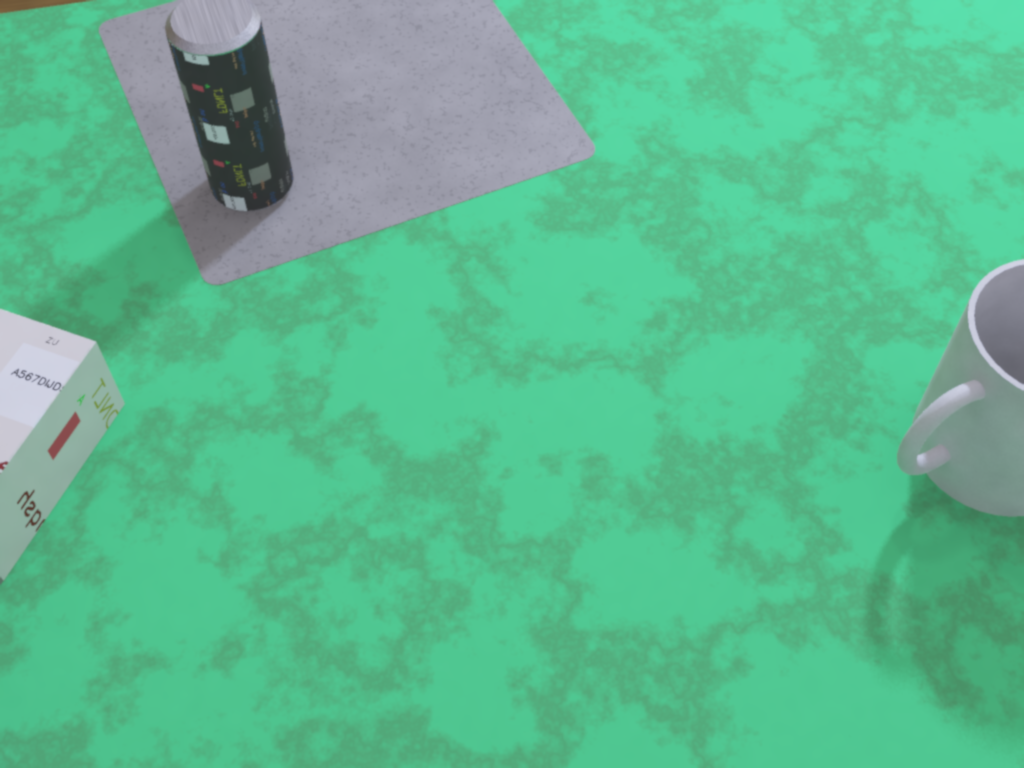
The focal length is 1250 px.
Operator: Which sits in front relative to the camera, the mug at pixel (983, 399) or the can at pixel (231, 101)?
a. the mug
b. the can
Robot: a
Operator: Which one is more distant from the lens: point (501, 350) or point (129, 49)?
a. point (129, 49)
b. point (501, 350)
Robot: a
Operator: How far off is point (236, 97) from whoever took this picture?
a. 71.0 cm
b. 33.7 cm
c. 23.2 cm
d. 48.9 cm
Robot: a
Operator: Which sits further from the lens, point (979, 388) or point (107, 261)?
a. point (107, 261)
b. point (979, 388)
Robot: a
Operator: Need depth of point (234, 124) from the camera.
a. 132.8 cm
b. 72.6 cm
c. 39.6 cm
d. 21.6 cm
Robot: b
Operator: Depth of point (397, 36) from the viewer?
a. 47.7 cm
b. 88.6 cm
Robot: b
